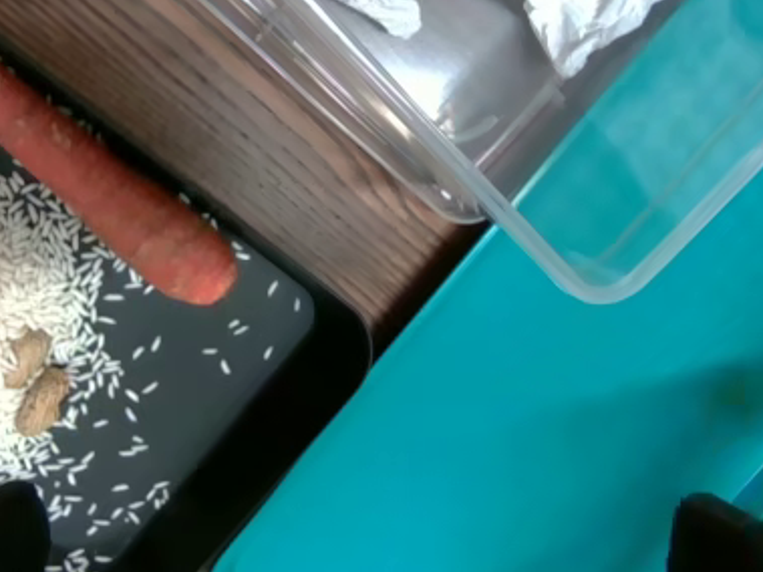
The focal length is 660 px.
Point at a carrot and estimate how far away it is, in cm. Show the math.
Position in the image: (59, 154)
Endpoints: (32, 175), (75, 121)
Size in pixels = sqrt((75 - 32)^2 + (175 - 121)^2) = 69 px
Real size: about 2.2 cm
Depth = focal length * real size / size in pixels = 660 * 2.2 / 69 = 21.0 cm
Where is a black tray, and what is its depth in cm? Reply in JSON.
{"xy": [300, 327], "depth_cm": 27.1}
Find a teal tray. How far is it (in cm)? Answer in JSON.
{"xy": [621, 427], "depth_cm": 35.7}
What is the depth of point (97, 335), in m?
0.242
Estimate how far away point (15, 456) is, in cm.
24.5
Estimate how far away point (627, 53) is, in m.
0.263
